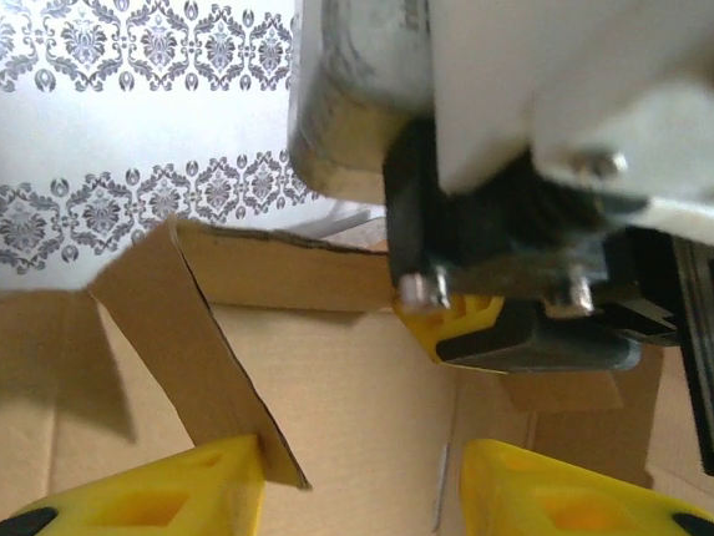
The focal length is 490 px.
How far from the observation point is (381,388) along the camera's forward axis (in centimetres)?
18.7

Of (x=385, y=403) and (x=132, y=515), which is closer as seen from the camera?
(x=132, y=515)

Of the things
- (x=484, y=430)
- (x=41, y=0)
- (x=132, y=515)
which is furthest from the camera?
(x=41, y=0)

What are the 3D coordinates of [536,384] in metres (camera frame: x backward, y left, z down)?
(-0.220, -0.081, 0.053)

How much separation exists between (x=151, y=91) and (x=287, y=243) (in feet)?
1.168

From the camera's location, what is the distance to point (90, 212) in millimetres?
398

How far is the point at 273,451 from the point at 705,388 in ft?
0.248

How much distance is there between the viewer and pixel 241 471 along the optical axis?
0.259 feet

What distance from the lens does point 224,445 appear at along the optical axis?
0.278 ft

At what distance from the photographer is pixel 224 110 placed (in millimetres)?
465

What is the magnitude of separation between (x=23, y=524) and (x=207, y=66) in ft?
1.432

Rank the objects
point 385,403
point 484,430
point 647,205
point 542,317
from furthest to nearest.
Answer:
point 484,430, point 385,403, point 542,317, point 647,205

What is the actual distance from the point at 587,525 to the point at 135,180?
0.430m

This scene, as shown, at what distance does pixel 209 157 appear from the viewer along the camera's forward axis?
47.1 cm

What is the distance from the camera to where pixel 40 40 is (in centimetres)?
32.9

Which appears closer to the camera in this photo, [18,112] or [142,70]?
[18,112]

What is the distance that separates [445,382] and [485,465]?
0.131 m

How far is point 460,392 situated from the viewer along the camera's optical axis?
214 mm

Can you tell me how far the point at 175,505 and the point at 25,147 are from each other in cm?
36.3

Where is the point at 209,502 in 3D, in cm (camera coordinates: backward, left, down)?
(-6.6, 2.0, 3.2)

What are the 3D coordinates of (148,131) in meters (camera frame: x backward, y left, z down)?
(-0.413, 0.175, -0.114)

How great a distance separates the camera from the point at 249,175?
1.707 ft

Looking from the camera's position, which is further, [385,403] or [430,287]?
[385,403]
